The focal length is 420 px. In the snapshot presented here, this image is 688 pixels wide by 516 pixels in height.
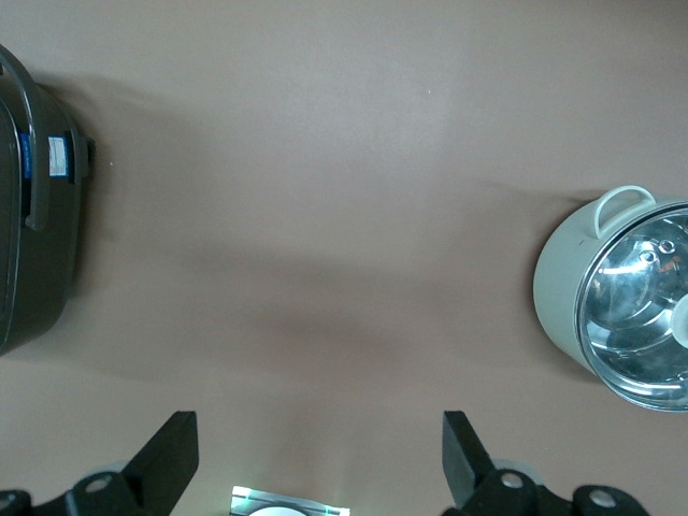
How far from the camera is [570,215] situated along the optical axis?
0.576 metres

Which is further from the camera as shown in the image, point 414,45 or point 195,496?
point 195,496

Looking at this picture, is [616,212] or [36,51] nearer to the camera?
[616,212]

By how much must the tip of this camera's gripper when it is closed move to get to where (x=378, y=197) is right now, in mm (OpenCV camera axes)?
(53, -152, 408)

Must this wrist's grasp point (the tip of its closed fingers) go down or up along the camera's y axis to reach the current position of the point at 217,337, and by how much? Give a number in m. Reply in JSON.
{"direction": "down", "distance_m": 0.047}

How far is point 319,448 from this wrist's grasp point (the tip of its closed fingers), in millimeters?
543

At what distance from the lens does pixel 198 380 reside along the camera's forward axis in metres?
0.631

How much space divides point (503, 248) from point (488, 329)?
0.397 ft

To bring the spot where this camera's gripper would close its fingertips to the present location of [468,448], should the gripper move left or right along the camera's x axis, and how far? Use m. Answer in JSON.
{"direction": "right", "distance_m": 0.045}

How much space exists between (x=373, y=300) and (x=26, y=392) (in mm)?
554

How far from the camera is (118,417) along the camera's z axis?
2.119 ft

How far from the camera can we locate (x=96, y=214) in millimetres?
578

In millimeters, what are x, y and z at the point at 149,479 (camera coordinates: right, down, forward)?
(-55, 61, 116)

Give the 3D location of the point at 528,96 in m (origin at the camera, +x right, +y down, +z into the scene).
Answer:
(0.238, -0.220, 0.544)

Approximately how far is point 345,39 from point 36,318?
520 mm

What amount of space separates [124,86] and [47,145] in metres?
0.148

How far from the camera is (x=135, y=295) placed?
1.977ft

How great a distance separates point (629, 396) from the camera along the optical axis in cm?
47.8

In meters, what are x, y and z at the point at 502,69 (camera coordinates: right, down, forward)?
(0.201, -0.252, 0.537)

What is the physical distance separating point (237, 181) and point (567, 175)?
17.74 inches

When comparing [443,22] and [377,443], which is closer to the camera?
[443,22]

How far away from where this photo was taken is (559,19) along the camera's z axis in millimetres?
525

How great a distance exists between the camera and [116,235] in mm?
584

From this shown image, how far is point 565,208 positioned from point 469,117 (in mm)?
185

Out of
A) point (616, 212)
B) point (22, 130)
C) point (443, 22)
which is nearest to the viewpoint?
point (22, 130)

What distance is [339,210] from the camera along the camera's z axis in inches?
22.65

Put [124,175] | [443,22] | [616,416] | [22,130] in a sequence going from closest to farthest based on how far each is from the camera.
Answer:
[22,130] → [443,22] → [124,175] → [616,416]
